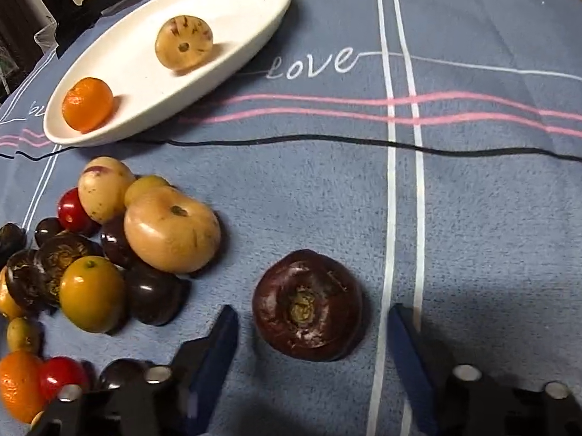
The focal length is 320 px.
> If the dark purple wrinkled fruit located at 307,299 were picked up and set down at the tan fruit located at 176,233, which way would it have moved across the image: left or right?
Left.
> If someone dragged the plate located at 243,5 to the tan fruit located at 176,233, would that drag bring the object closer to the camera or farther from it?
Closer.
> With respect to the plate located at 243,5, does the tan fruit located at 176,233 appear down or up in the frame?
Down.
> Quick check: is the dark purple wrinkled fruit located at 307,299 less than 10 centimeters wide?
Yes.
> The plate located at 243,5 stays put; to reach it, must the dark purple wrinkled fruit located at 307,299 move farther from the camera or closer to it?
Farther.
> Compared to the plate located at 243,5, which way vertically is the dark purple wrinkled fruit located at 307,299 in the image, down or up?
Down.
